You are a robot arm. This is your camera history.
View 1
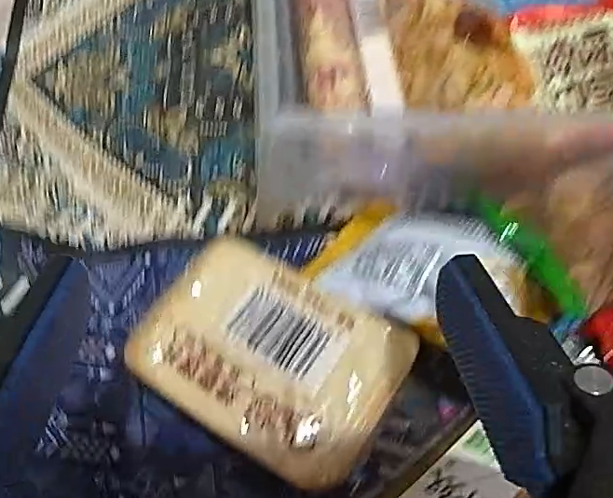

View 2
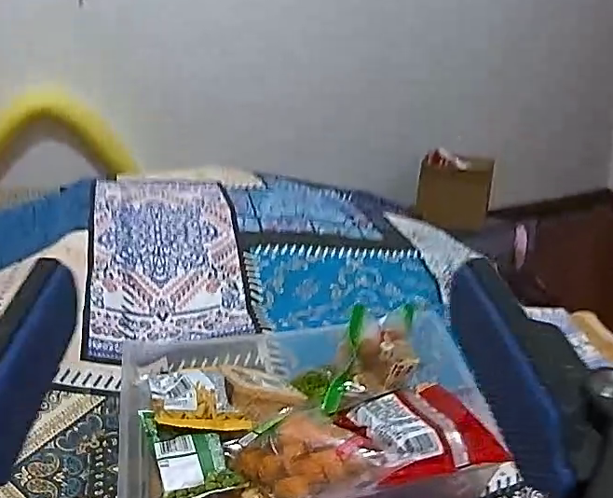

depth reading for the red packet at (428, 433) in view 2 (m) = 0.36
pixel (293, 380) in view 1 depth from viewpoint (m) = 0.16
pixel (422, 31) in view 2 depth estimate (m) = 1.55
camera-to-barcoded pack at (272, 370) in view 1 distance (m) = 0.16
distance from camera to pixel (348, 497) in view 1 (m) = 0.17
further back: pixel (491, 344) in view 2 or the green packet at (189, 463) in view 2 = green packet at (189, 463) in view 2
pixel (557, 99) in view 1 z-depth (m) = 0.23
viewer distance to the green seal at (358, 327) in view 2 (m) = 0.41
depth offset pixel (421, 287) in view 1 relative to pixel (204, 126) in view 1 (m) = -0.06
